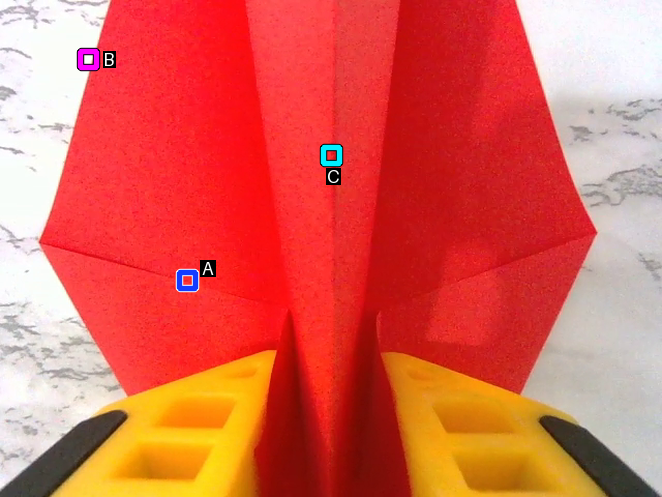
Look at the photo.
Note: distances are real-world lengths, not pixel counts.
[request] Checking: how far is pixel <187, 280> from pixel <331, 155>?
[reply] 4.6 cm
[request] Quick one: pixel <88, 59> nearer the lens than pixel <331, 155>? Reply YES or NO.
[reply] NO
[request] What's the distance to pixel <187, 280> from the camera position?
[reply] 8.9 cm
